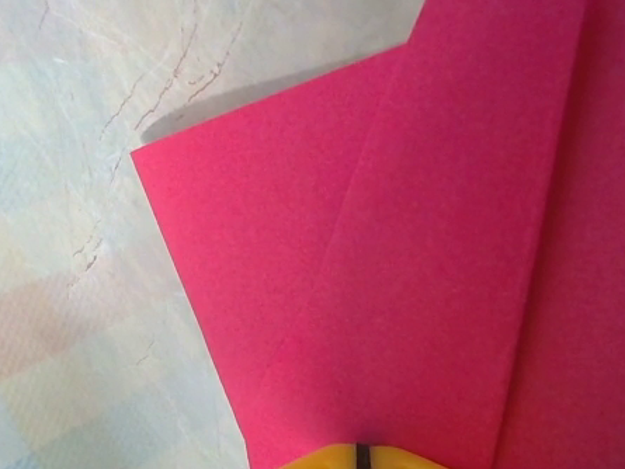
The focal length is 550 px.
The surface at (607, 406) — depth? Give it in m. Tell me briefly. Relative to the camera, the surface at (607, 406) sits at a depth of 0.058 m.
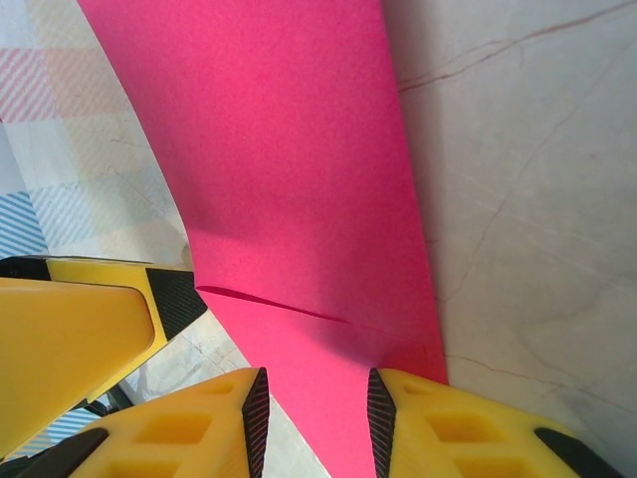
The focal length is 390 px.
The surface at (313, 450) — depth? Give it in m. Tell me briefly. Relative to the camera, the surface at (313, 450) sits at a depth of 0.127 m.
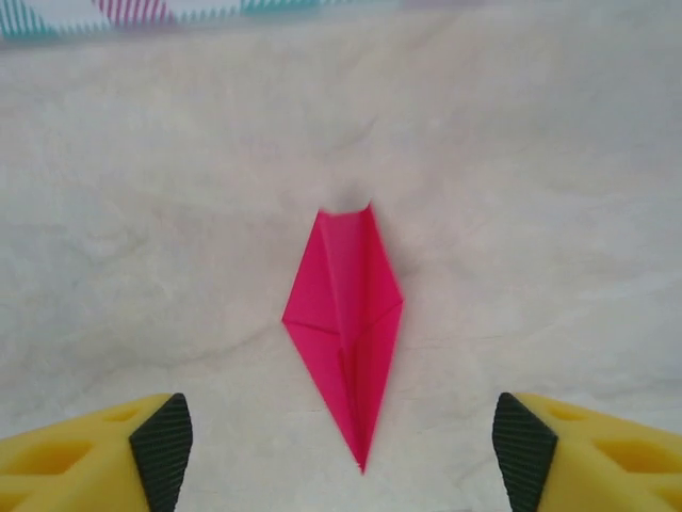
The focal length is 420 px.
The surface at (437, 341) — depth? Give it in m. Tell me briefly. Relative to the camera, the surface at (437, 341) sits at a depth of 0.317 m.
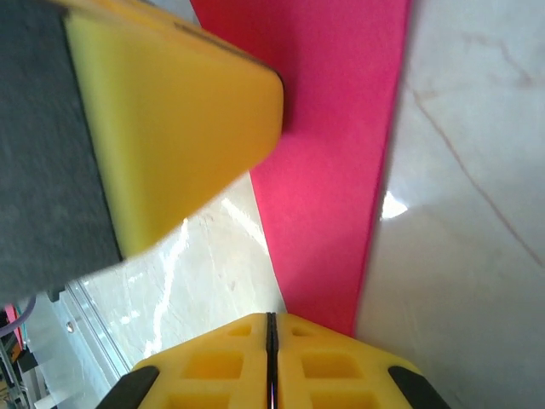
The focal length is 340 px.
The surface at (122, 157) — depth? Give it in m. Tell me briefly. Relative to the camera, the surface at (122, 157) sits at a depth of 0.044 m.
